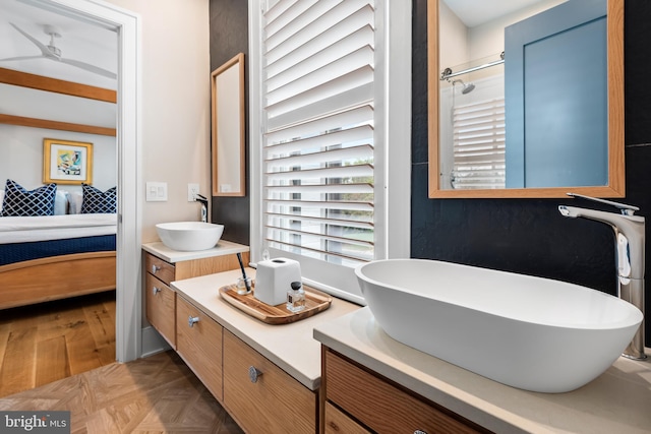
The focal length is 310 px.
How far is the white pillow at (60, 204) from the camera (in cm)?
436.3
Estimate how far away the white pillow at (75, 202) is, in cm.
444.9
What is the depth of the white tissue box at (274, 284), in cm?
121.5
